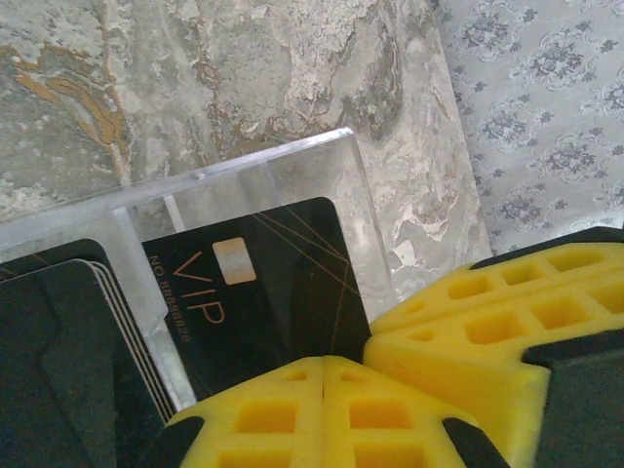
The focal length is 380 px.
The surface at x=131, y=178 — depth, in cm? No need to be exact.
12 centimetres
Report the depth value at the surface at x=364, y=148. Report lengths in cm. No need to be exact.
25 centimetres
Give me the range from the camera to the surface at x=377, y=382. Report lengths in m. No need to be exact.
0.07 metres
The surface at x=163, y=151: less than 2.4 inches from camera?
Nope
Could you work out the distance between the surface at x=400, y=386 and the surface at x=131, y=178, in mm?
102 millimetres
